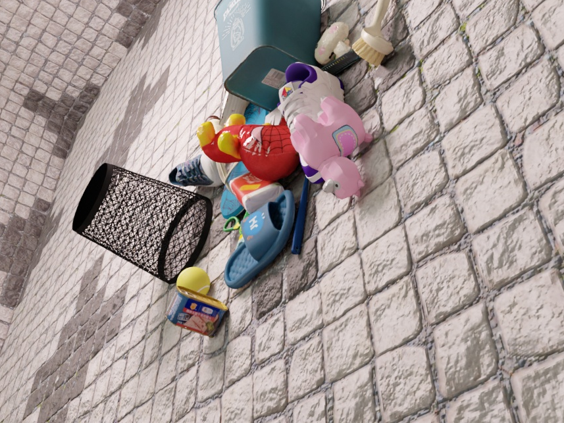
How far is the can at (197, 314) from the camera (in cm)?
107.5
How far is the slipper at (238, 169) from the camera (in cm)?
124.7
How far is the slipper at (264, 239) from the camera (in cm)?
104.4
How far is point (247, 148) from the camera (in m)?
1.067
